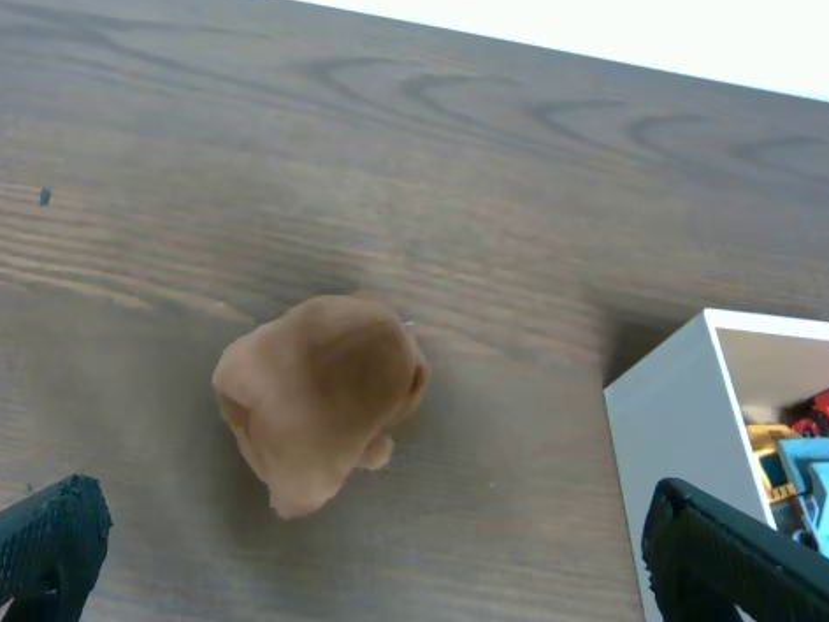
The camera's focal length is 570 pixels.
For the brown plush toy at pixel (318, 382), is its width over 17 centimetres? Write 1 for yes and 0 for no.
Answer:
0
